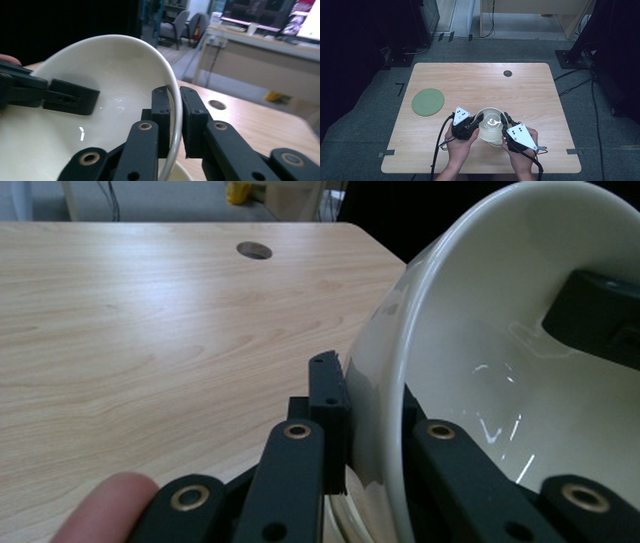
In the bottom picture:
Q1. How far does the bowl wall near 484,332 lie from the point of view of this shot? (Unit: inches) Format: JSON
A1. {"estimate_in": 6}

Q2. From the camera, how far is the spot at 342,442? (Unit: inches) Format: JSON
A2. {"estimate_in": 3}

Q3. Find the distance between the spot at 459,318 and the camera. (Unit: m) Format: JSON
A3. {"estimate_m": 0.16}

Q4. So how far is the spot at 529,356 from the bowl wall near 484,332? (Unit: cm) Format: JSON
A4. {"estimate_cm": 3}

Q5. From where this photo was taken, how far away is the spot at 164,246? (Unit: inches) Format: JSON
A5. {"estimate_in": 16}

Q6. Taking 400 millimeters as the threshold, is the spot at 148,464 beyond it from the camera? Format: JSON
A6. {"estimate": false}

